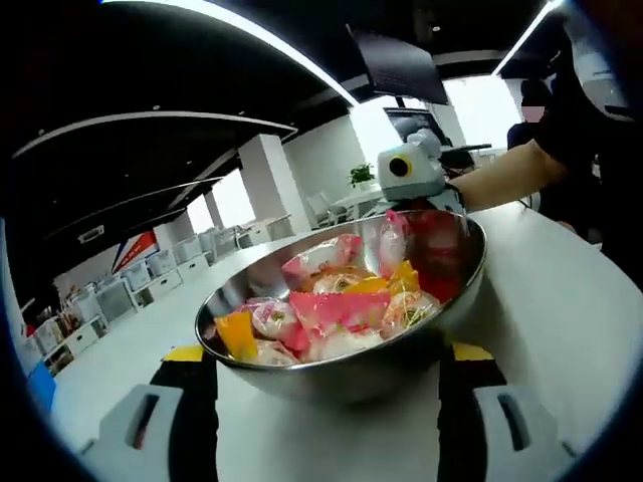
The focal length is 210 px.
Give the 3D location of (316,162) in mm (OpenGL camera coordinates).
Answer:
(-293, 1965, -4790)

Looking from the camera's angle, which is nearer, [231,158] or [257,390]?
[257,390]

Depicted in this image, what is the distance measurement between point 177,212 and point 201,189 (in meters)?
1.114

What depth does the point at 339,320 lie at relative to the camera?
0.321 ft

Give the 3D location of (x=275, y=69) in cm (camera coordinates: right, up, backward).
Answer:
(-73.9, 241.5, -211.3)

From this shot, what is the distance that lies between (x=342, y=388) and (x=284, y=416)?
10.0cm

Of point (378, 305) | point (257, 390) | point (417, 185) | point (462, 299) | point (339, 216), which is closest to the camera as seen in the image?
point (462, 299)

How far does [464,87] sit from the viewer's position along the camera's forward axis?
2.951 meters

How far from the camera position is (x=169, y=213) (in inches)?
199.70

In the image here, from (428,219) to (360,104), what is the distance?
4.858 metres

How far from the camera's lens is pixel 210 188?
17.828ft

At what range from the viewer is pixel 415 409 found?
9.2 centimetres

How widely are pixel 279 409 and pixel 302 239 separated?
6.82 inches

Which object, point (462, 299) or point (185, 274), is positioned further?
point (185, 274)

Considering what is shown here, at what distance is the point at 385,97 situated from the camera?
364.2 centimetres

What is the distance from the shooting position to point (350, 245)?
6.65 inches

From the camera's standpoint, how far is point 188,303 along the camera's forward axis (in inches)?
17.93

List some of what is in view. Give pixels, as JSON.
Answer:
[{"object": "bowl", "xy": [457, 291]}]
